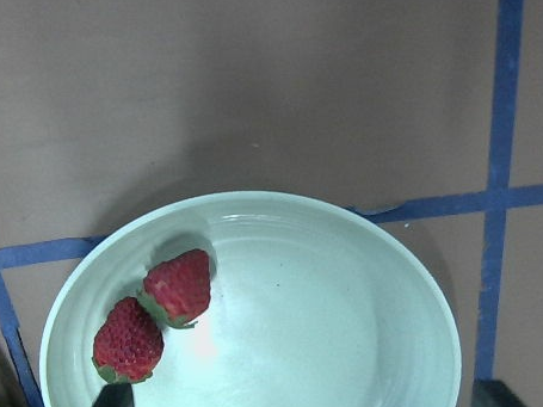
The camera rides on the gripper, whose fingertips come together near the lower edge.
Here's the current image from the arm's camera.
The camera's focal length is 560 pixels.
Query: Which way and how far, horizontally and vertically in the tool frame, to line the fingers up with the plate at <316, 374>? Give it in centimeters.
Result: 1.4 cm to the right, then 4.5 cm down
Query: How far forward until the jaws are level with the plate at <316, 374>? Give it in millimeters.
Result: 118 mm
